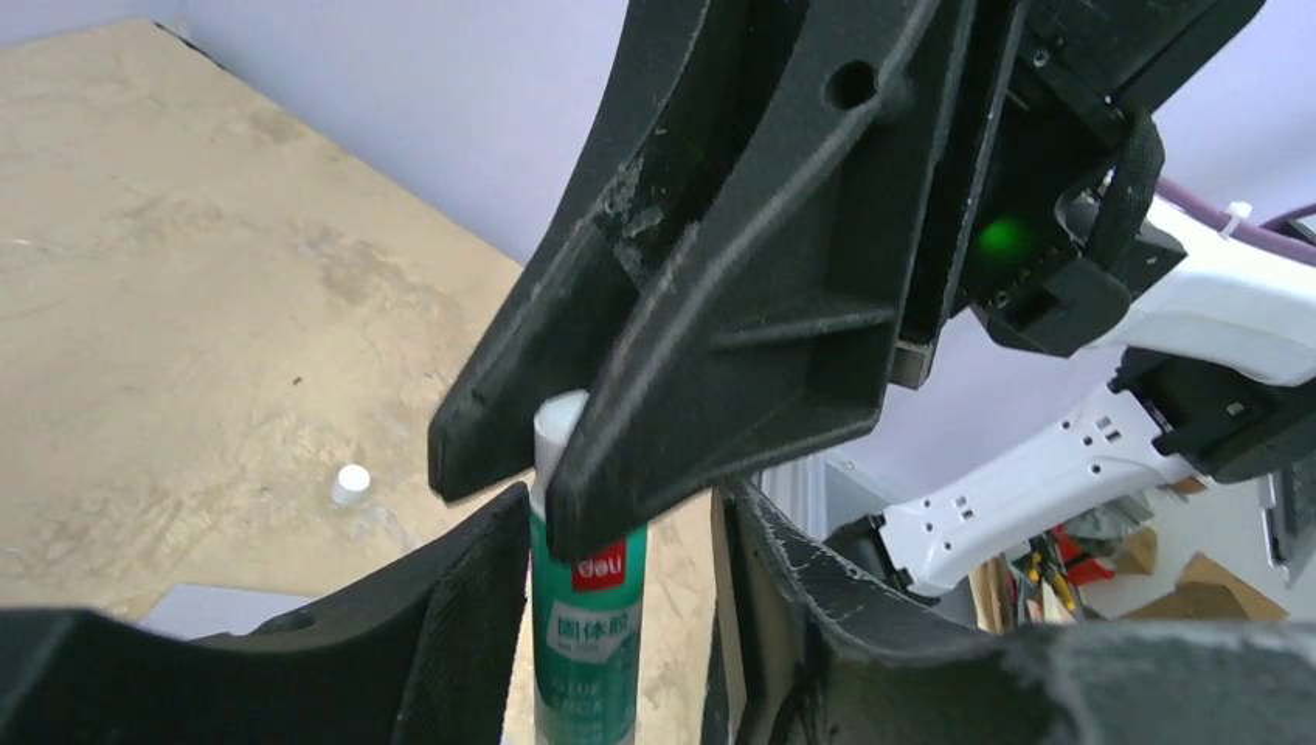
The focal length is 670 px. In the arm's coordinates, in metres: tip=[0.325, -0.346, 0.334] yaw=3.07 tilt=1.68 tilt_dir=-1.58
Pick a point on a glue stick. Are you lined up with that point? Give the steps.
Glue stick: pixel (587, 593)
Going straight down, the gripper lands at: (632, 487)
Offset right in the image ≈ -0.016 m
Offset up in the image ≈ -0.041 m
Image right, in the arm's axes = (cos(yaw), sin(yaw)) = (cos(3.07), sin(3.07)) = (-0.997, 0.072)
Image up, in the arm's axes = (-sin(yaw), cos(yaw)) = (-0.072, -0.997)
Move = offset right * image right + offset up * image up = -0.016 * (-0.997, 0.072) + (-0.041) * (-0.072, -0.997) = (0.019, 0.040) m
Target = tip + move = (0.325, -0.346) + (0.019, 0.040) = (0.344, -0.306) m
Distance to move = sqrt(0.019^2 + 0.040^2) = 0.044 m
Lined up (within 0.02 m)? 0.044 >= 0.02, so no
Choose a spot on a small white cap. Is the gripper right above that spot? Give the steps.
Small white cap: pixel (354, 477)
Going straight down, the gripper lands at: (632, 487)
Offset right in the image ≈ -0.050 m
Offset up in the image ≈ 0.191 m
Image right, in the arm's axes = (cos(yaw), sin(yaw)) = (cos(3.07), sin(3.07)) = (-0.997, 0.072)
Image up, in the arm's axes = (-sin(yaw), cos(yaw)) = (-0.072, -0.997)
Move = offset right * image right + offset up * image up = -0.050 * (-0.997, 0.072) + 0.191 * (-0.072, -0.997) = (0.036, -0.194) m
Target = tip + move = (0.325, -0.346) + (0.036, -0.194) = (0.361, -0.540) m
Distance to move = sqrt(0.036^2 + (-0.194)^2) = 0.197 m
Lined up (within 0.02 m)? 0.197 >= 0.02, so no
